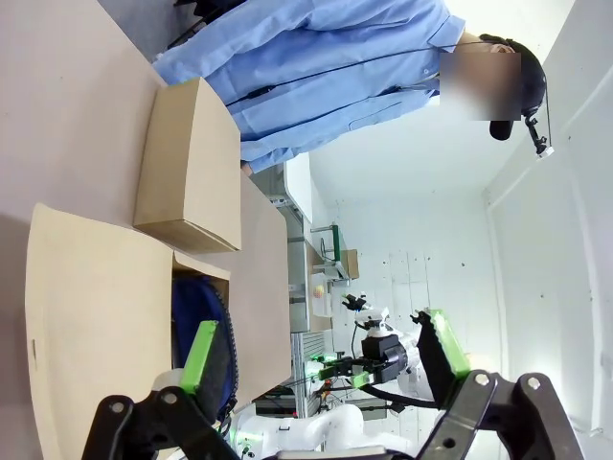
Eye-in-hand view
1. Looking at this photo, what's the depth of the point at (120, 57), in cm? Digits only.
41.0
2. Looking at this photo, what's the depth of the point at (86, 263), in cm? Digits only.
26.2
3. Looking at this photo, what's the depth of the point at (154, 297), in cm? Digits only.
35.4
